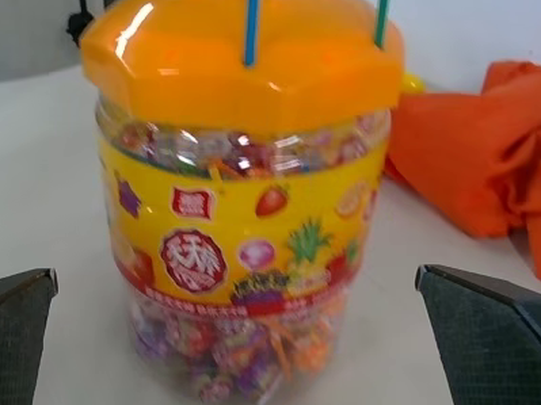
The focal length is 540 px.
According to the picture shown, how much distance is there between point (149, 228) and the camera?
23.6 centimetres

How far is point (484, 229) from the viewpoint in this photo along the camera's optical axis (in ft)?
1.434

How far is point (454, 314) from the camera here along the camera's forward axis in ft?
0.304

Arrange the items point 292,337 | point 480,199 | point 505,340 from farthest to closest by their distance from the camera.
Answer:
point 480,199, point 292,337, point 505,340

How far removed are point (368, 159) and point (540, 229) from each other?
24.1cm

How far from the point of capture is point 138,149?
0.220 m

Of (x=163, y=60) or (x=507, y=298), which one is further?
(x=163, y=60)

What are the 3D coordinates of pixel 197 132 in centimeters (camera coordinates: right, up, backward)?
(-2.9, 2.7, -20.9)

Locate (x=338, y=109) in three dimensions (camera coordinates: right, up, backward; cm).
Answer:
(2.5, 3.5, -20.8)

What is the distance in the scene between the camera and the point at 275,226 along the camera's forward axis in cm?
22.7

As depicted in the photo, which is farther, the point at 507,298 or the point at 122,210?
the point at 122,210

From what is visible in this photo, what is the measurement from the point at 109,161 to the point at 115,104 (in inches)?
1.16

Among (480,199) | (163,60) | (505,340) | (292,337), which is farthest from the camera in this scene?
(480,199)

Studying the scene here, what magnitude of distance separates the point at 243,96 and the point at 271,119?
0.044ft

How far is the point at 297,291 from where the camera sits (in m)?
0.250

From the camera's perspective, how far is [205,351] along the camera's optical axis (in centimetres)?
27.0

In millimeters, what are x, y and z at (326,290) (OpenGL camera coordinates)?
(26, -43, -260)

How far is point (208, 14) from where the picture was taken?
0.214 meters

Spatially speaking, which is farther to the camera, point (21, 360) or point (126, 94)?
point (126, 94)

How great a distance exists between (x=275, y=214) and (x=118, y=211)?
0.078 metres

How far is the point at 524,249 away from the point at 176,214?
32.5 cm

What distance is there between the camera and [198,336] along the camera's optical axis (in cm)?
26.4

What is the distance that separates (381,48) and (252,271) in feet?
0.346
